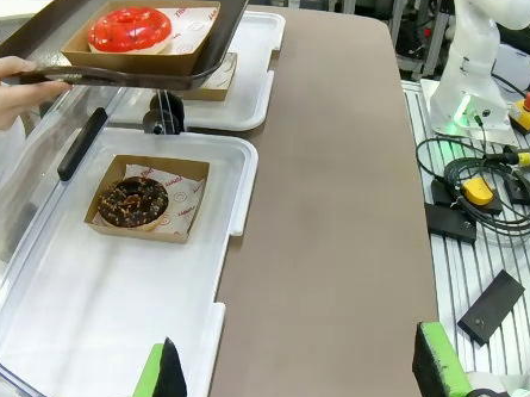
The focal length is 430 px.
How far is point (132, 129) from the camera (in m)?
0.661
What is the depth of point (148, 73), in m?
0.404
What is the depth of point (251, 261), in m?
0.531
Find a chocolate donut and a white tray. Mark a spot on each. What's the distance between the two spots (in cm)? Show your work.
Chocolate donut: at (136, 202), depth ≈ 55.1 cm
White tray: at (257, 37), depth ≈ 89.9 cm
Offset in the image plane ≈ 40.8 cm
Depth offset = 89.9 − 55.1 = 34.8 cm
Distance = √(offset in the image plane² + depth offset²) = √(40.8² + 34.8²) = 53.6 cm
